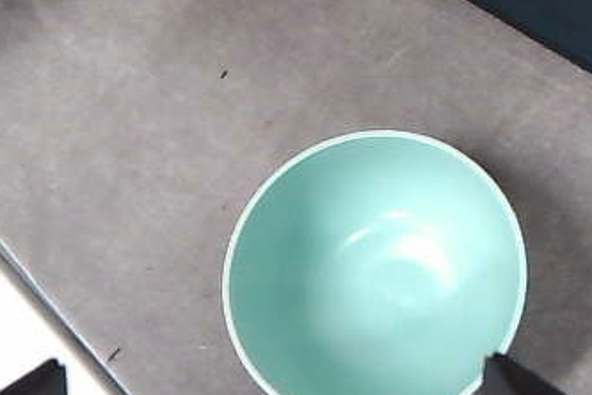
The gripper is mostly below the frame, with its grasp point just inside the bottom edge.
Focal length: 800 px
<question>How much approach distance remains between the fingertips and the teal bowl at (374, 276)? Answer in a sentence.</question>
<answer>In the gripper's forward direction, the gap from the tips to the teal bowl at (374, 276) measures 0.220m.</answer>
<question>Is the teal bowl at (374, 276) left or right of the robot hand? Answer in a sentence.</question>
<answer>To grasp the teal bowl at (374, 276), the jaws have to slide right.</answer>
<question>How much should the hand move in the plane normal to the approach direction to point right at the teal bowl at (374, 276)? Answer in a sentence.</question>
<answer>Aligning the claw with the teal bowl at (374, 276) in the gripper frame takes 0.045m to the right and 0.096m down.</answer>
